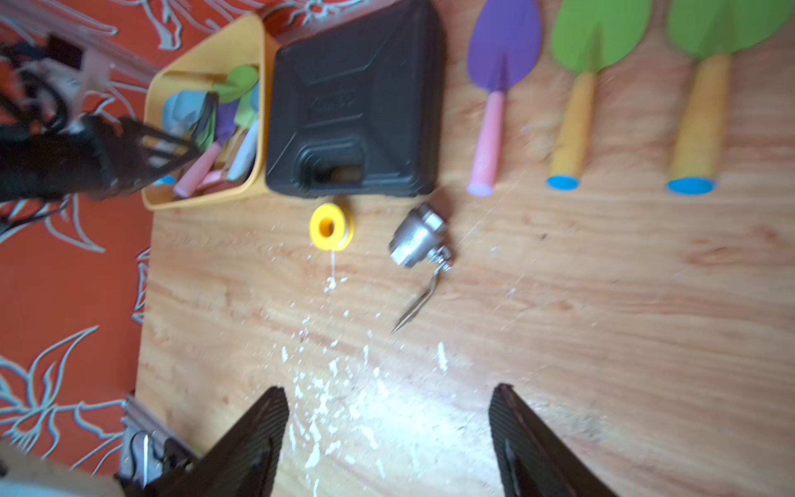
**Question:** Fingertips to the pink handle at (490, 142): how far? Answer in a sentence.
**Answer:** From the fingertips, the distance to the pink handle at (490, 142) comes to 9.9 in.

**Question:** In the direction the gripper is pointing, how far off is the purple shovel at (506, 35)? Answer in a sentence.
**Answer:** Depth-wise, along the approach, the purple shovel at (506, 35) lies in front of the fingers by 11.6 in.

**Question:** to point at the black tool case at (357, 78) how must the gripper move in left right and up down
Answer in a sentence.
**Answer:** The gripper is lined up with the black tool case at (357, 78) once it moves 1.5 in left and 4.0 in up.

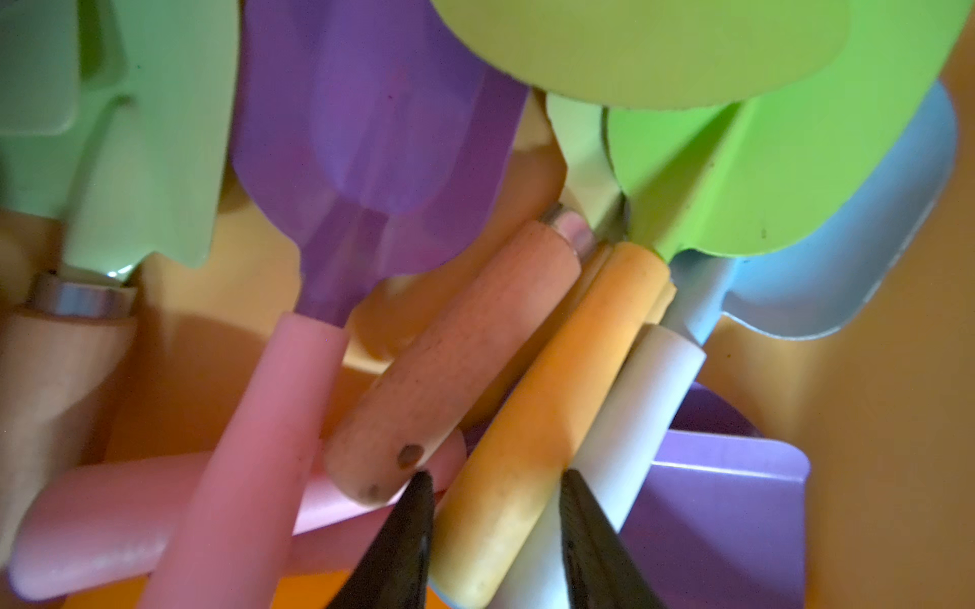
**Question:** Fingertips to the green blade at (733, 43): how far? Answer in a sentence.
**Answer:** From the fingertips, the distance to the green blade at (733, 43) comes to 4.8 in.

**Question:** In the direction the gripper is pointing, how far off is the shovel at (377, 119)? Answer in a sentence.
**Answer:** Depth-wise, along the approach, the shovel at (377, 119) lies in front of the fingers by 1.3 in.

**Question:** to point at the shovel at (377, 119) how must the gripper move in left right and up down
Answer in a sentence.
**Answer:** The gripper is lined up with the shovel at (377, 119) once it moves 1.2 in left and 3.4 in up.

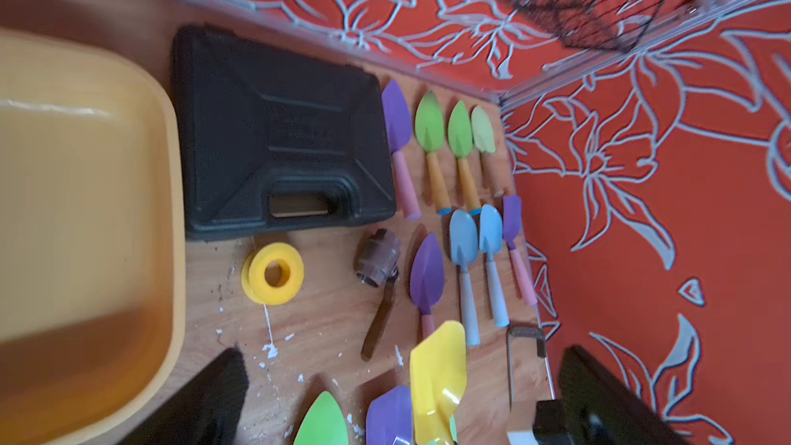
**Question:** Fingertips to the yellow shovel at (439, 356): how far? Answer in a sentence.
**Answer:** From the fingertips, the distance to the yellow shovel at (439, 356) comes to 9.4 in.

